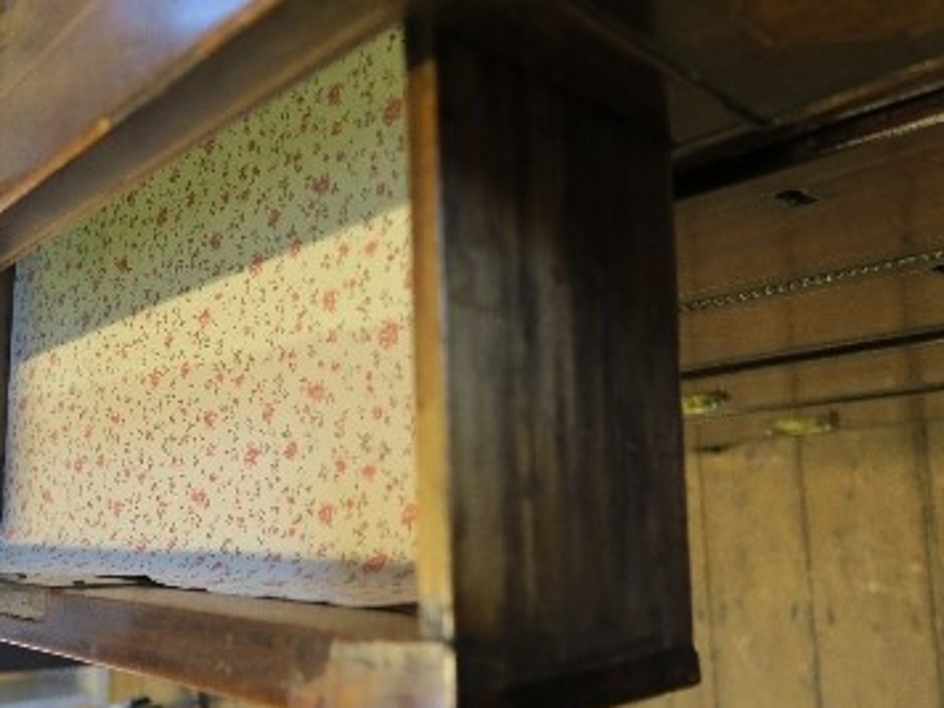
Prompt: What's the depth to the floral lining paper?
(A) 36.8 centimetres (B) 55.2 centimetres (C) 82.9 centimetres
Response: (C) 82.9 centimetres

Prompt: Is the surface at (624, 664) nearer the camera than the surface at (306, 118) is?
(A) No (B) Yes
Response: (B) Yes

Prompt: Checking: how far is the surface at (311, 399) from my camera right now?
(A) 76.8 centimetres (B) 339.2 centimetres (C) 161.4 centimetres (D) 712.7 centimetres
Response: (A) 76.8 centimetres

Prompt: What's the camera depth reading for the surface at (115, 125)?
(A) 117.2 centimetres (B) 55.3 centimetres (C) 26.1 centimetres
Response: (B) 55.3 centimetres

